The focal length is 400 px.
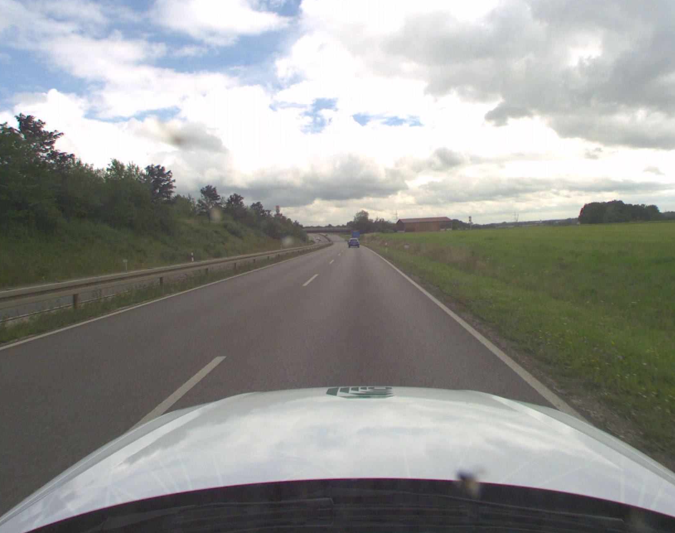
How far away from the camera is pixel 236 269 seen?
68.2 ft

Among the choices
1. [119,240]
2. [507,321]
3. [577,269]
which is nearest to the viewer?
[507,321]

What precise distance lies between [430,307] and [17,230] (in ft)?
101

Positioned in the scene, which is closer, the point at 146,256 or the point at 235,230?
the point at 146,256

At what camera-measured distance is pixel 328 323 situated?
7316mm

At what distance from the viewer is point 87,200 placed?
122ft

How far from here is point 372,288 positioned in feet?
39.4

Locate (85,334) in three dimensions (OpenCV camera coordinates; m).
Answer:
(-4.32, 1.12, 7.22)

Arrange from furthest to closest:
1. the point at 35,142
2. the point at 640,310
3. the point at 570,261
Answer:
the point at 35,142 > the point at 570,261 > the point at 640,310

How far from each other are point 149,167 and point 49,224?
24.9 metres

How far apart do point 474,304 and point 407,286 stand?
13.0 ft

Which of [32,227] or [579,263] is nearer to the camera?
[579,263]

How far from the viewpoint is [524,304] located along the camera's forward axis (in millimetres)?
9284

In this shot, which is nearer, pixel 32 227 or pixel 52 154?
pixel 32 227

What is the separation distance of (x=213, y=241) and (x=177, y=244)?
30.3ft

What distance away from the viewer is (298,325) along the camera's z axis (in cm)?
718

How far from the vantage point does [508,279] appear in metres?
15.0

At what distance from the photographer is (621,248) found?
15174 mm

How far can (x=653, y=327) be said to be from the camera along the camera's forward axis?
7180 millimetres

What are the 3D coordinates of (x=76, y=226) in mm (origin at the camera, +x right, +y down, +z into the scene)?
(-23007, -3589, 36326)

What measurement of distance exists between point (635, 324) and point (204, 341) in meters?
7.45

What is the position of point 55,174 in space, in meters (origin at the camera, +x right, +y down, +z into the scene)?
(-23.50, -7.63, 34.18)

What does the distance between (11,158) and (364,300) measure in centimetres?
2885
